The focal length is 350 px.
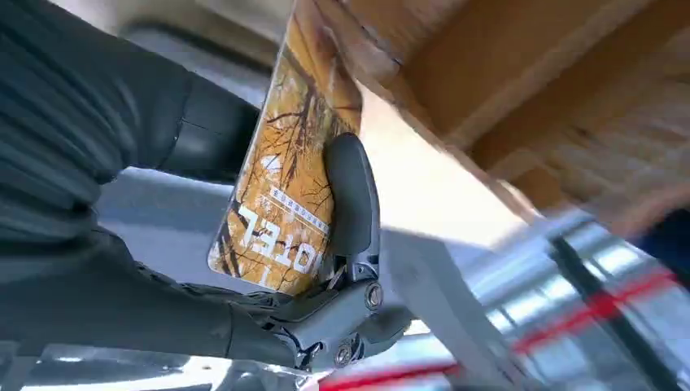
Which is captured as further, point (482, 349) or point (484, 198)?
point (482, 349)

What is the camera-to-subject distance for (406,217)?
0.40 m

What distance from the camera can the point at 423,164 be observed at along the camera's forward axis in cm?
33.0

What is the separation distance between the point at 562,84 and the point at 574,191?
0.05 metres

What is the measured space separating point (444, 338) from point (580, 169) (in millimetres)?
1165

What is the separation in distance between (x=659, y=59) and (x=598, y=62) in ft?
0.06

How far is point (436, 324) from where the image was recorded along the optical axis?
3.904ft

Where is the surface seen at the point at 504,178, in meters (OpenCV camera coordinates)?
(0.065, -0.008, 0.145)

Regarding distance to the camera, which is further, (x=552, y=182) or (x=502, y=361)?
(x=502, y=361)

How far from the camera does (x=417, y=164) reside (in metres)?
0.33

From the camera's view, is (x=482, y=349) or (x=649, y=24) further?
(x=482, y=349)

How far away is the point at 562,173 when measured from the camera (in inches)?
5.06

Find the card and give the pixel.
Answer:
(285, 187)

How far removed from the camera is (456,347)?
1124mm

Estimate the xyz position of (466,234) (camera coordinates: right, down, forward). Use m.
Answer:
(0.169, 0.050, 0.492)

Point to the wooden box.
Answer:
(504, 98)

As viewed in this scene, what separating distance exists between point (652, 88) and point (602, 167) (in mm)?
32

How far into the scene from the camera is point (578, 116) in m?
0.13

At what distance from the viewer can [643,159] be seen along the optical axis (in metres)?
0.11
